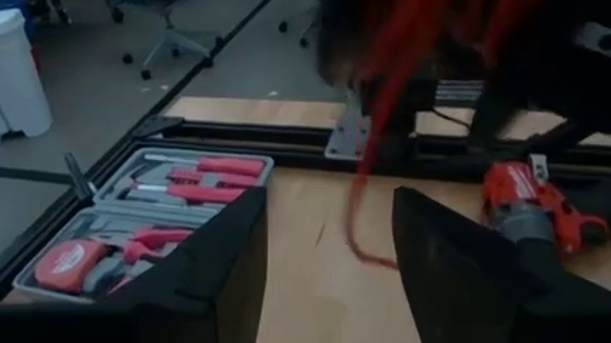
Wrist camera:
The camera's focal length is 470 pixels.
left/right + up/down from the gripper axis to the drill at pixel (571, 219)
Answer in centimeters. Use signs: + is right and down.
[25.3, 17.1]
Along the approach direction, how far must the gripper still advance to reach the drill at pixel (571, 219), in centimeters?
28.1
